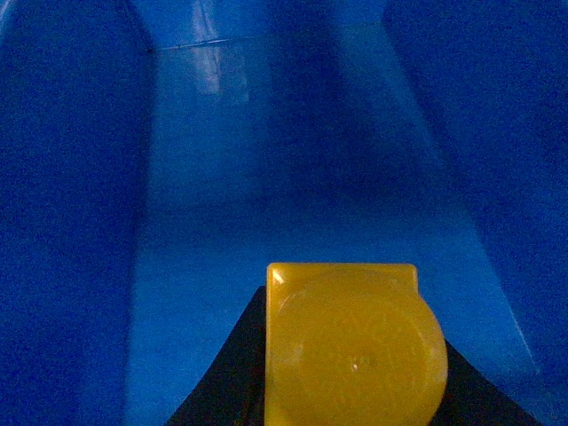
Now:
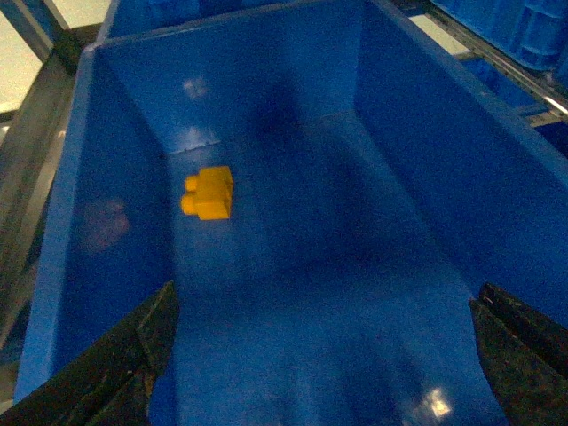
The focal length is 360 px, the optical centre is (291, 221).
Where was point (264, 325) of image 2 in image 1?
[238, 251]
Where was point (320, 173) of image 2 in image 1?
[331, 89]
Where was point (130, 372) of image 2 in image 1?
on the gripper
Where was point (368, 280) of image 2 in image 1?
[366, 217]
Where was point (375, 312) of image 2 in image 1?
[367, 253]
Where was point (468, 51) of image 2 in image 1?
out of view
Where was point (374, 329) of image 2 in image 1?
hidden
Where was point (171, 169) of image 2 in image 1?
[162, 67]
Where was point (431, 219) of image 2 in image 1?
[453, 155]
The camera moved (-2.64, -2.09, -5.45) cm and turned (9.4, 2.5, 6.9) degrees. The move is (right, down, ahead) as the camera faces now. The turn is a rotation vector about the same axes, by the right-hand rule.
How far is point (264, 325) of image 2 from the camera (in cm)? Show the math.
In image 1: (238, 251)
Lens distortion: small
Corrected for the turn = (238, 251) rotated by (-9.4, -2.5, -6.9) degrees = (228, 320)
Disparity in x = 228 - 264 = -36 px
Pixels from centre = 228 - 291 = -63 px
Depth = (focal length · move right - pixels from centre · move ahead) / disparity = (360 · (-2.64) - (-63) · (-5.45)) / (-36) = (-950.4 - 343.35) / (-36) = -1293.75 / (-36) = 35.9 cm
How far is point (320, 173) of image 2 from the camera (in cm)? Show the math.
In image 1: (331, 89)
Lens distortion: small
Corrected for the turn = (331, 89) rotated by (-9.4, -2.5, -6.9) degrees = (302, 150)
Disparity in y = 150 - 173 = -23 px
Pixels from centre = 150 - 221 = -71 px
Depth = (focal length · move down - pixels from centre · move ahead) / disparity = (360 · (-2.09) - (-71) · (-5.45)) / (-23) = (-752.4 - 386.95) / (-23) = -1139.35 / (-23) = 49.5 cm
